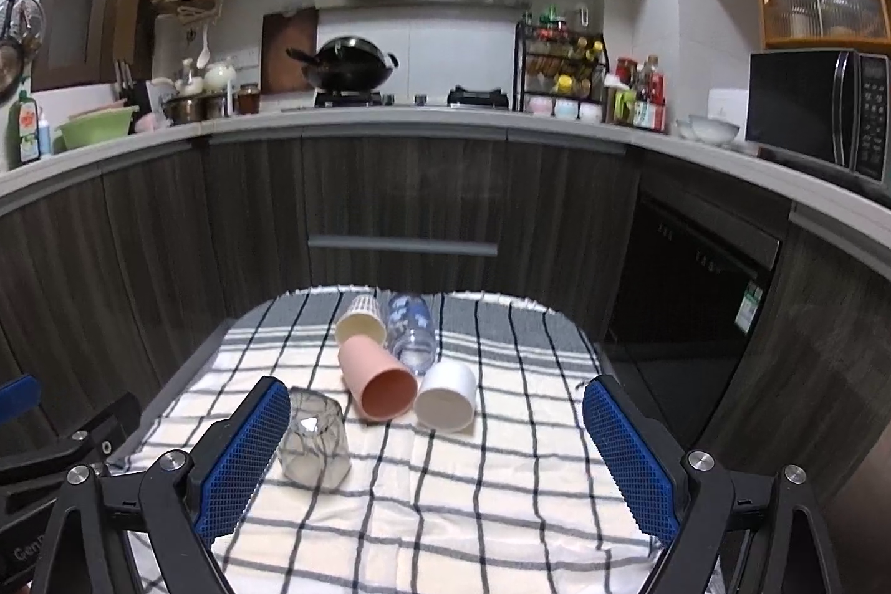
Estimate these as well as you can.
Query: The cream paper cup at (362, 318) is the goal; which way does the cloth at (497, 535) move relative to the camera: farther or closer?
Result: Farther
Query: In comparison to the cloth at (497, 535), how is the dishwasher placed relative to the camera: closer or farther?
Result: Farther
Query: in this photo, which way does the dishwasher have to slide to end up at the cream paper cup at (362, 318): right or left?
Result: Left
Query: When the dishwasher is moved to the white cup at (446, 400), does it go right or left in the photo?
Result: Left
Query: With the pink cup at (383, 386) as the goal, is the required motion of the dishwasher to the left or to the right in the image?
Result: Left
